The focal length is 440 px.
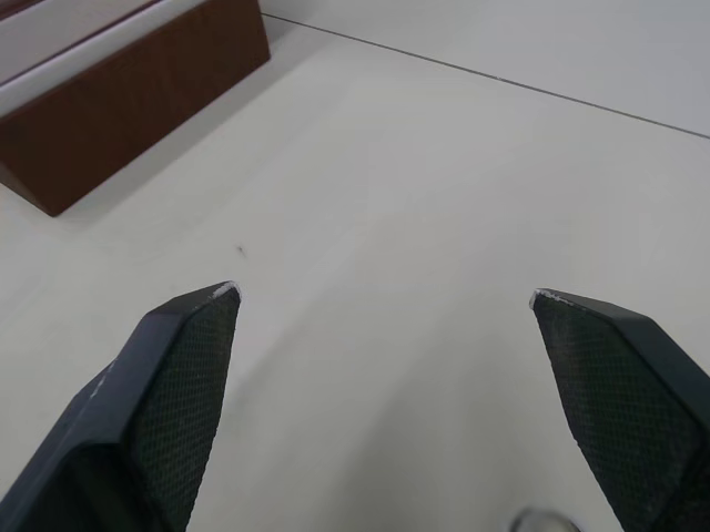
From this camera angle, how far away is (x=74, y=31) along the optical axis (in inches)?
8.89

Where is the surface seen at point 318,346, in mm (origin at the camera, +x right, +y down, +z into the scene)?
(-13, 29, 156)

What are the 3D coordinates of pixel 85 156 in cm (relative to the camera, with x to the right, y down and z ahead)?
(-13.2, -5.3, 21.0)

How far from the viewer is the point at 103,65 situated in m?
0.200

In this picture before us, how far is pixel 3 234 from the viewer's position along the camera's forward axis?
8.23 inches

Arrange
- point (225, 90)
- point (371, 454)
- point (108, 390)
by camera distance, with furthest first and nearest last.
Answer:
1. point (225, 90)
2. point (371, 454)
3. point (108, 390)

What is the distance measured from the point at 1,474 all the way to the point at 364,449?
4.50 inches

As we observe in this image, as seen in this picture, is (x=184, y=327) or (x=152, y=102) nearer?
(x=184, y=327)

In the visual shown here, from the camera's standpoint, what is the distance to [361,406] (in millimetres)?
140

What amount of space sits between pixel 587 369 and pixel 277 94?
9.33 inches

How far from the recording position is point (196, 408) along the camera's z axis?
7.4cm

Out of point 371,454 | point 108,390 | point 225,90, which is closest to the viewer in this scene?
point 108,390

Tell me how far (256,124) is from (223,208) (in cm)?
6.6

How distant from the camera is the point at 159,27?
21.6 centimetres

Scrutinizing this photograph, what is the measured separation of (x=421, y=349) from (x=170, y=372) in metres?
0.097

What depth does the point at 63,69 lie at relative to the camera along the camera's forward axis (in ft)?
0.625

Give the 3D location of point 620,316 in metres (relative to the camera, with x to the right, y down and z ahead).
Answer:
(0.047, 0.009, 0.076)

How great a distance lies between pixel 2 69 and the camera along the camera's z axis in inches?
8.08

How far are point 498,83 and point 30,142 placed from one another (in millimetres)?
238

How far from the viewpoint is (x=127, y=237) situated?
0.200 meters

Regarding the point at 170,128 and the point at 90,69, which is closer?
the point at 90,69

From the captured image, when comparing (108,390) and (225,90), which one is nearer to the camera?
(108,390)
